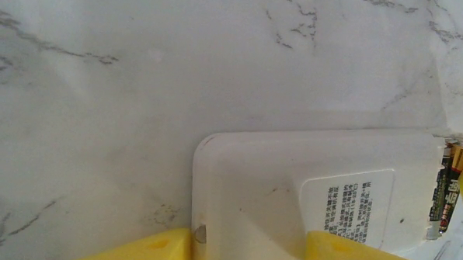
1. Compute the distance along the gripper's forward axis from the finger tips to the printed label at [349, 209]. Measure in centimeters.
The remaining forward travel before the fingers are even with the printed label at [349, 209] is 0.7 centimeters.
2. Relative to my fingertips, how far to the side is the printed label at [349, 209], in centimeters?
The horizontal offset in the image from the tool tip to the printed label at [349, 209] is 3.1 centimeters to the right.
